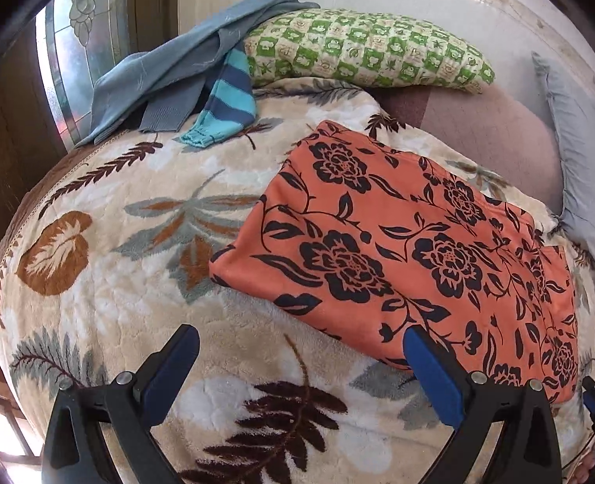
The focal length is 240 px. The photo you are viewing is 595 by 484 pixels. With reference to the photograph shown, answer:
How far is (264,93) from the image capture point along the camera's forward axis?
399 mm

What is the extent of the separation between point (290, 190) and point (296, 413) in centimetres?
18.1

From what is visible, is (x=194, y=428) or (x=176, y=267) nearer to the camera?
(x=194, y=428)

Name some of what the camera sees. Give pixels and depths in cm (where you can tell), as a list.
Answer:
- beige leaf-print blanket [116, 309]: 15.0 cm
- green checked pillow [363, 52]
- orange cloth [410, 254]: 19.7 cm
- leaded-glass window [71, 46]

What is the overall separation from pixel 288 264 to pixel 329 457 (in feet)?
0.458

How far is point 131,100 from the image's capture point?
29.3 centimetres

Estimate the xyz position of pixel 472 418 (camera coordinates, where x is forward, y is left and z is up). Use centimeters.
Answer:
(4.1, -5.1, -5.0)

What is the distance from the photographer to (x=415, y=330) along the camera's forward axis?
3.76 inches

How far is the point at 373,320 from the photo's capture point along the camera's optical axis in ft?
0.483

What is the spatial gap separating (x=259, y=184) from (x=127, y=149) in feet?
0.828

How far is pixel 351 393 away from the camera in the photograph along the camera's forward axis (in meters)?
0.142

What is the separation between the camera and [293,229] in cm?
18.4

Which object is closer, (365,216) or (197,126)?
(365,216)

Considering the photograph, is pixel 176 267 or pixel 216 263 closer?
pixel 216 263

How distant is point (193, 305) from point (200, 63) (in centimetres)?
39.2

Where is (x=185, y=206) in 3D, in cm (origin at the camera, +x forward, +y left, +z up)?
(22.8, 11.6, 3.8)

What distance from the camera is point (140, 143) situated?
30.7 centimetres

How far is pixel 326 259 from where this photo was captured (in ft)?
0.584
